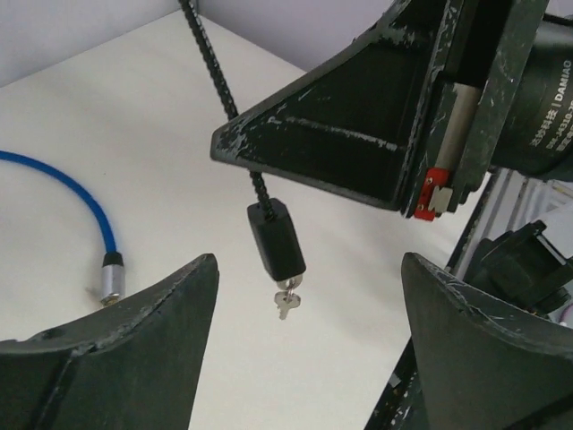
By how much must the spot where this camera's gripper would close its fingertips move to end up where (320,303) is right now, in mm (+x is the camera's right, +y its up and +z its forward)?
(34, -90, 319)

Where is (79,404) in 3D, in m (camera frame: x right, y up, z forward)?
(-0.033, -0.030, 0.064)

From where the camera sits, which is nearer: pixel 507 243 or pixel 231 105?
pixel 231 105

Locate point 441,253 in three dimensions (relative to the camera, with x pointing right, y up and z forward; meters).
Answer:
(0.222, -0.054, 0.533)

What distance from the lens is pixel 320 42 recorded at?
736mm

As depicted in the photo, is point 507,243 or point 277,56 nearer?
point 507,243

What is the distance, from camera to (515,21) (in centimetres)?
11.0

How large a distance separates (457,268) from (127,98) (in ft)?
1.887

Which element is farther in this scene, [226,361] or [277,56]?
[277,56]

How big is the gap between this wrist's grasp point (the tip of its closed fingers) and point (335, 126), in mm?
53

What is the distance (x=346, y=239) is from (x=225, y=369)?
22.7 cm

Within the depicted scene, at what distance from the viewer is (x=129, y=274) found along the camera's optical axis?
18.29 inches

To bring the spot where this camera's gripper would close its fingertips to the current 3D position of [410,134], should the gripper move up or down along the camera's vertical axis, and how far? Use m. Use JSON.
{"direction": "up", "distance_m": 0.047}

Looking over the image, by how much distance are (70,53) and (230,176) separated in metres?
0.390

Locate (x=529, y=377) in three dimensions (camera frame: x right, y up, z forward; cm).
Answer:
(4.0, -2.7, 6.0)

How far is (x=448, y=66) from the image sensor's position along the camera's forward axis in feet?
0.412

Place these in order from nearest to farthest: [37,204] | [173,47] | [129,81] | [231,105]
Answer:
[231,105] → [37,204] → [129,81] → [173,47]

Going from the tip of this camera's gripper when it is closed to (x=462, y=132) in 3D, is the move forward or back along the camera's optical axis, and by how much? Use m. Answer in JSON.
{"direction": "back", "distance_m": 0.023}

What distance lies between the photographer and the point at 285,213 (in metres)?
0.178

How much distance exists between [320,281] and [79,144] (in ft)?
1.303

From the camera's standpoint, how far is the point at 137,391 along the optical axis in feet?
0.274

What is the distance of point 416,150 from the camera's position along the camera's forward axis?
0.136 m

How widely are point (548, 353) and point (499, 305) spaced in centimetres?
3.7

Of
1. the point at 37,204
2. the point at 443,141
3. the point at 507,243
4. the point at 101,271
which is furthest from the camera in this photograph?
the point at 37,204

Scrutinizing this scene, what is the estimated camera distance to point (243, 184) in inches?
22.22

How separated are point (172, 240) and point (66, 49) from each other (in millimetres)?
435

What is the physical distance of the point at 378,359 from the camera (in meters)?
0.435
